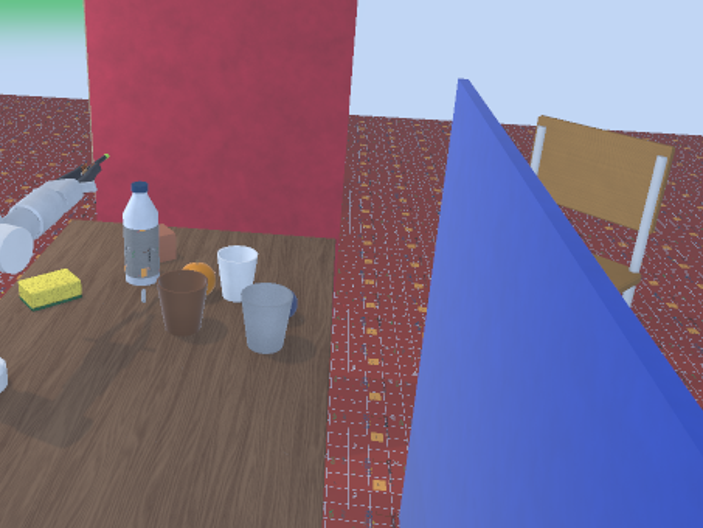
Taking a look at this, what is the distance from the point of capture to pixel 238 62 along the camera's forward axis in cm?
166.8

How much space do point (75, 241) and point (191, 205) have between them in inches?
14.34

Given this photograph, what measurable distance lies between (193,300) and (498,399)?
0.49 meters

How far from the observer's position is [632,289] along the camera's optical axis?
239.4 centimetres

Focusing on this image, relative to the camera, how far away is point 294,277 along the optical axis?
1455mm

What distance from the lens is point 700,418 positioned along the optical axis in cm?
52.2

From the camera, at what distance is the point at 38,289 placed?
1.25 metres

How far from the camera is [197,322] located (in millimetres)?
1227

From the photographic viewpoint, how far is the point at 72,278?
129.3cm

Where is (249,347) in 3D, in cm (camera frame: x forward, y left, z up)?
(120.9, 16.7, -13.4)

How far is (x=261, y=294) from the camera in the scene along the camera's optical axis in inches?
48.22

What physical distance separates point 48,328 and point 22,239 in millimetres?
323

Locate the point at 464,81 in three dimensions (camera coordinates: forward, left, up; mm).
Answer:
(1482, -217, 355)

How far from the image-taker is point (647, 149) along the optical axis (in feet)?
7.39

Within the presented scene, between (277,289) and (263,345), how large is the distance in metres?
0.10

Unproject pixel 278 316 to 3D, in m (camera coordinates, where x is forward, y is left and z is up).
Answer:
(1.167, 0.115, -0.081)
